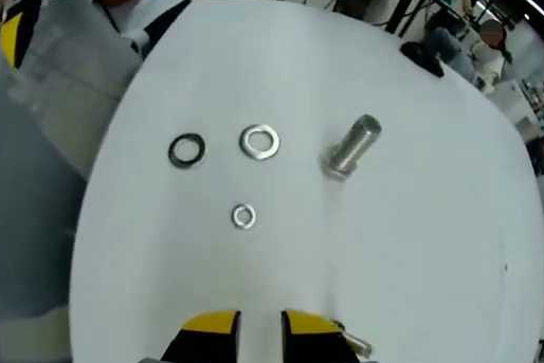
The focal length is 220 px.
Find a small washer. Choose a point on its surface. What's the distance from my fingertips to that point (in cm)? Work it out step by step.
Where the fingertips would meet: at (260, 312), depth ~ 12.5 cm
Small washer: at (257, 155), depth ~ 18.9 cm
Forward = object depth - fingertip depth = 18.9 - 12.5 = 6.4 cm
Right of the fingertips ~ -0.1 cm
Down from the fingertips ~ -11.0 cm
Straight-line distance = sqrt(forward**2 + right**2 + down**2) = sqrt(6.4**2 + (-0.1)**2 + (-11.0)**2) = 12.7 cm
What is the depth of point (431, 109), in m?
0.236
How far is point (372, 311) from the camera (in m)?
0.160
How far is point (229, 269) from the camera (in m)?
0.164
